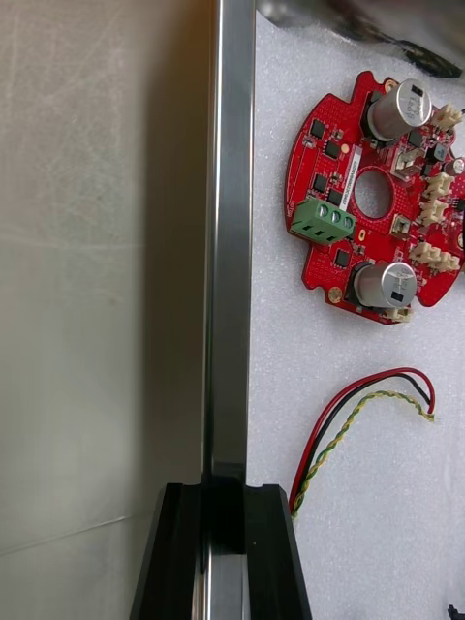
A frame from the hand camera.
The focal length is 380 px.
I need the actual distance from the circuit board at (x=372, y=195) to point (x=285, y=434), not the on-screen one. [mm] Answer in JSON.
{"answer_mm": 136}
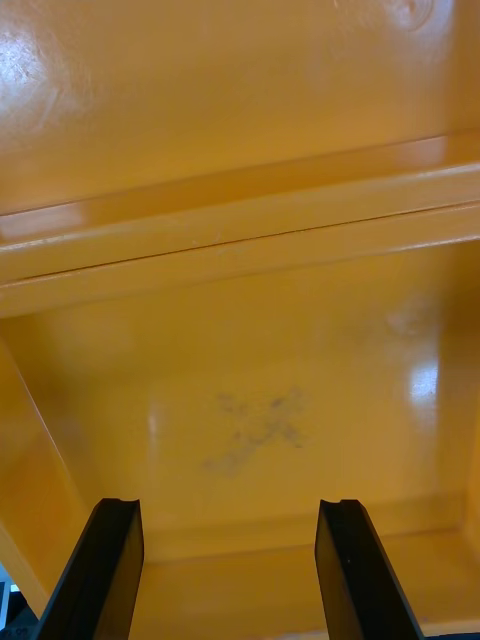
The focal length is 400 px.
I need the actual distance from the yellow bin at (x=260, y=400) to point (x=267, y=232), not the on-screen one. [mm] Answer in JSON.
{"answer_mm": 143}
